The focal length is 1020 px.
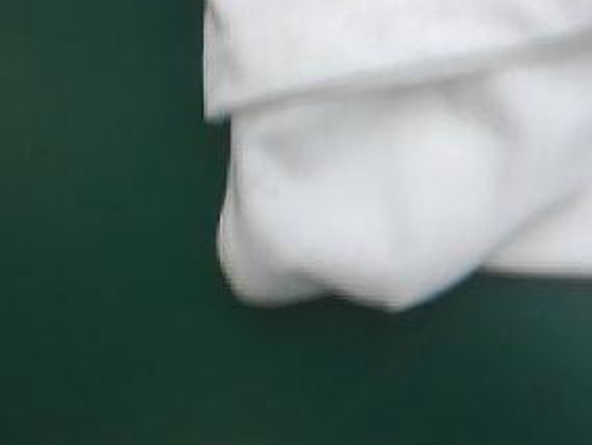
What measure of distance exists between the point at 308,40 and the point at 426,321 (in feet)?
0.271

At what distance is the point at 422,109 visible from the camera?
0.284 m

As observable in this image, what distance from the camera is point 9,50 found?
321 mm

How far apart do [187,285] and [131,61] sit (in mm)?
70

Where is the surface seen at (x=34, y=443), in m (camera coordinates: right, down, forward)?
(-0.079, 0.067, 0.307)

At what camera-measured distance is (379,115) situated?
286mm

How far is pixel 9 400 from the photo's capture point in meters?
0.310

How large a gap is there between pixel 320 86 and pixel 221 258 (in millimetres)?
57

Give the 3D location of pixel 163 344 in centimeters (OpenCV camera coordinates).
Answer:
(-3.9, 3.6, 29.9)

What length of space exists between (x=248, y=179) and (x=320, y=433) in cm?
7.4

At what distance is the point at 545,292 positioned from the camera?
0.274m

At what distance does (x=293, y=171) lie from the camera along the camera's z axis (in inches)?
11.18

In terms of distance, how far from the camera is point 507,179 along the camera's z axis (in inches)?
10.88

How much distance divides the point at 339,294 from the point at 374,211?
2.6cm

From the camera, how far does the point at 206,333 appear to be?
296 mm

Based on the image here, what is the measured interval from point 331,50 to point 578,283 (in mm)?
90

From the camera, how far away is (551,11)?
0.268 meters

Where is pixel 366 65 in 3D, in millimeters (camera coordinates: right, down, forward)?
(19, -41, 274)
